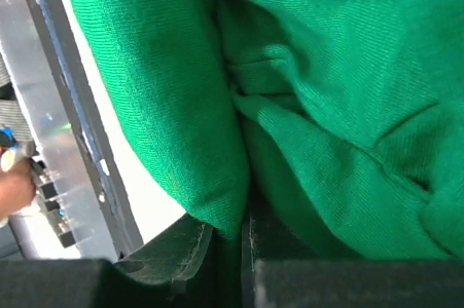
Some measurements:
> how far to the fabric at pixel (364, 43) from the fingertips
That's about 0.080 meters.
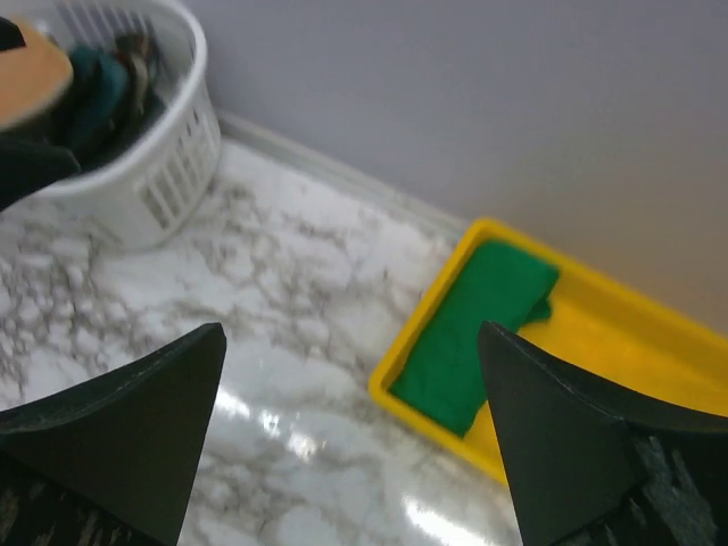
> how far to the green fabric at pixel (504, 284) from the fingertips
That's about 0.365 meters.
